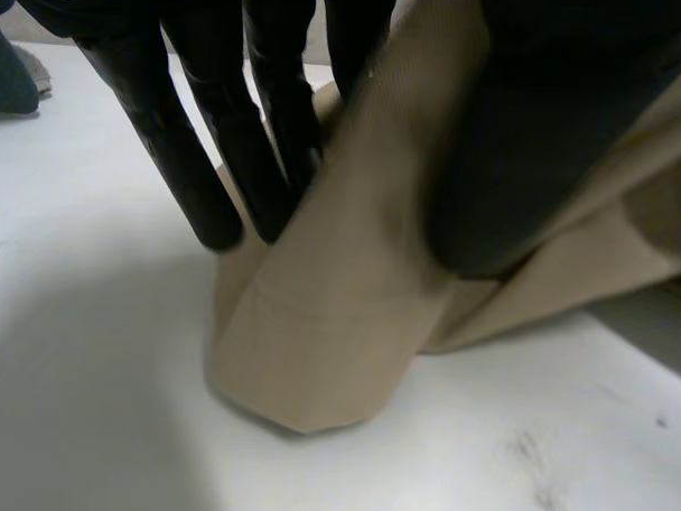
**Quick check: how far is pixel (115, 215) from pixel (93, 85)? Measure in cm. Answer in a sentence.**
Going straight from pixel (115, 215) to pixel (93, 85) covers 24.8 cm.

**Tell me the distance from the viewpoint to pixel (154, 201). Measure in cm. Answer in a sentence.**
Pixel (154, 201) has a depth from the camera of 21.1 cm.

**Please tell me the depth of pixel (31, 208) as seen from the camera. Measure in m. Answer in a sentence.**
The estimated depth of pixel (31, 208) from the camera is 0.188 m.

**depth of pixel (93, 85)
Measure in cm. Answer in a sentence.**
The distance from the camera to pixel (93, 85) is 37.5 cm.

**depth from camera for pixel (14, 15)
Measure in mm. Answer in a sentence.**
The z-distance from the camera to pixel (14, 15) is 523 mm.

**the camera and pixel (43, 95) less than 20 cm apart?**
no

